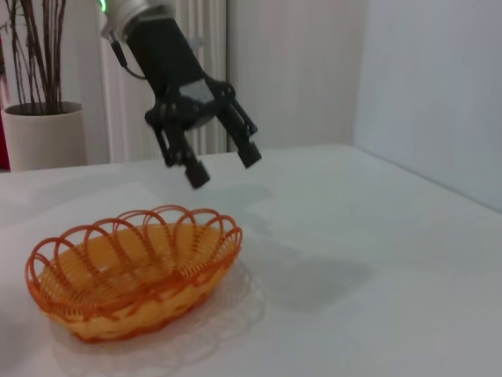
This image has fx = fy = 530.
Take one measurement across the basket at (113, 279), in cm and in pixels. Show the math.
True size ≈ 15.5 cm
Opposite edges: (36, 302), (241, 242)
Size in the image = sqrt((241 - 36)^2 + (302 - 242)^2) = 214 px
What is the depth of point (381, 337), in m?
0.366
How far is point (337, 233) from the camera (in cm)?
53.1
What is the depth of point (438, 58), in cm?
66.3
